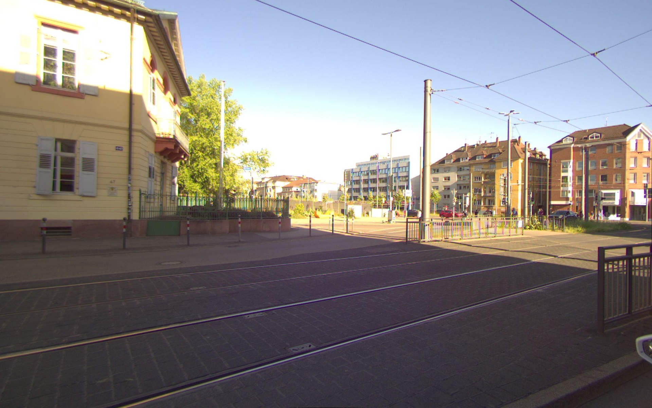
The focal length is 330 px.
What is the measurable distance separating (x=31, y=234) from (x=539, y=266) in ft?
53.8

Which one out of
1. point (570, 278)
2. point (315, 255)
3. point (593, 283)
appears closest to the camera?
point (593, 283)

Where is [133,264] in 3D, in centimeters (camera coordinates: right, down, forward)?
(-451, 129, 776)

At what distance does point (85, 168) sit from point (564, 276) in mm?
15699

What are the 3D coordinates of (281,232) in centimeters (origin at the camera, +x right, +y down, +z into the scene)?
(-234, 121, 1654)

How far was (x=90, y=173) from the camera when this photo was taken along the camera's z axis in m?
13.0

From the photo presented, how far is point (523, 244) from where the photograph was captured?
1259cm

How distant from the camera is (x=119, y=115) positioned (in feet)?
44.4

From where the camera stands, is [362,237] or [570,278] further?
[362,237]

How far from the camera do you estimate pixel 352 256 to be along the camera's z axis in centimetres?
922

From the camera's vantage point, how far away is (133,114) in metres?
13.8

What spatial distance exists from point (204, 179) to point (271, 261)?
5225cm

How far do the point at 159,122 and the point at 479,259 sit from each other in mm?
16650

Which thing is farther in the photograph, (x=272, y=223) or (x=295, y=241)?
(x=272, y=223)

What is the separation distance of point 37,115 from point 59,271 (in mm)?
8365

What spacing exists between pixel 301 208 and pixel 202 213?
29.5 meters

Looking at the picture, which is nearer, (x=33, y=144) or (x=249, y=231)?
(x=33, y=144)

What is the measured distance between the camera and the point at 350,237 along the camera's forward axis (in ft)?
48.7

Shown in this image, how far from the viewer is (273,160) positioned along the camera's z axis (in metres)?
61.1

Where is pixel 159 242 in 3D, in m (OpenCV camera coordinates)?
(-5.99, 1.23, 11.82)

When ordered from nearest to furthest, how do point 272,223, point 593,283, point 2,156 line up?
point 593,283 → point 2,156 → point 272,223

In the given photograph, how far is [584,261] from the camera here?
8929mm

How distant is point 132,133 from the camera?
45.3 feet
